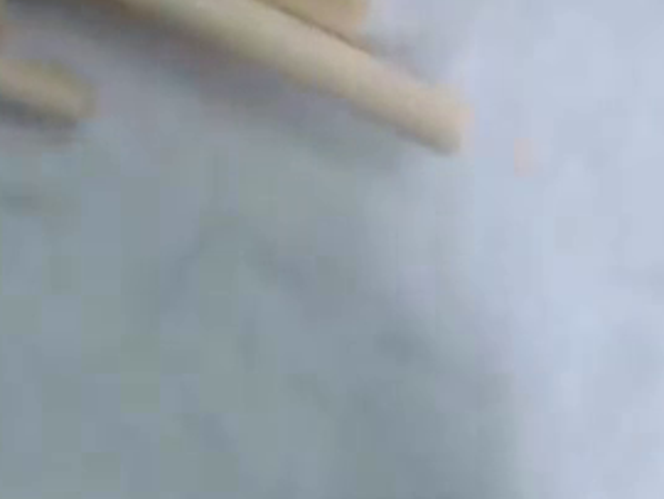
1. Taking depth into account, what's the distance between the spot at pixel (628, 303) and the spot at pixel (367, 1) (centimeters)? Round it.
5 centimeters
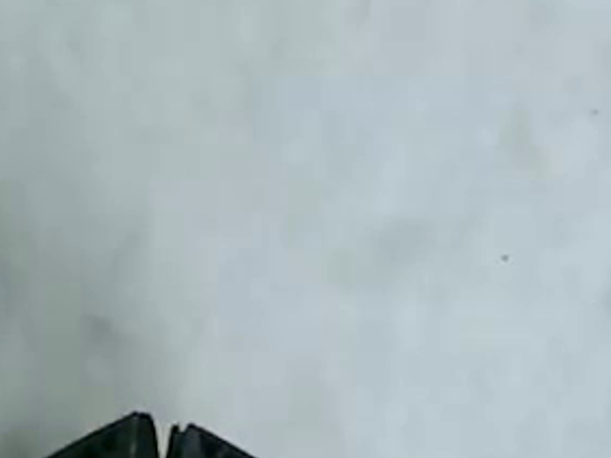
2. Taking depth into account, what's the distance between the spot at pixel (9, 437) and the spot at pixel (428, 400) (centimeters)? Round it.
7 centimeters
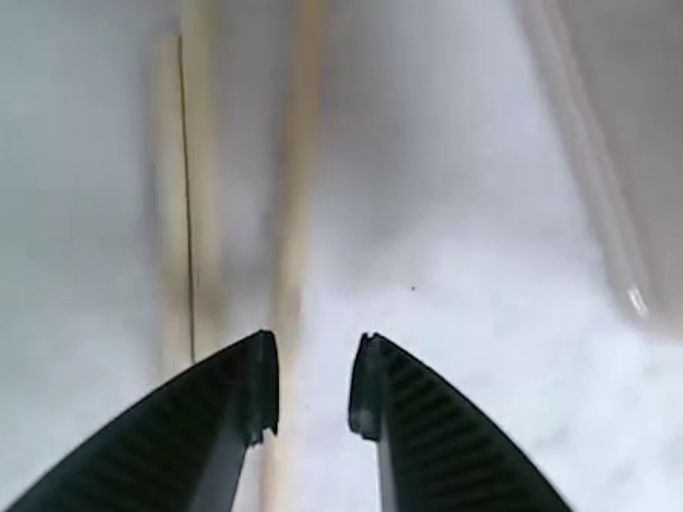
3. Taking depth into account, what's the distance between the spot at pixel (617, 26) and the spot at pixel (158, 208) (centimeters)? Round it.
9 centimeters
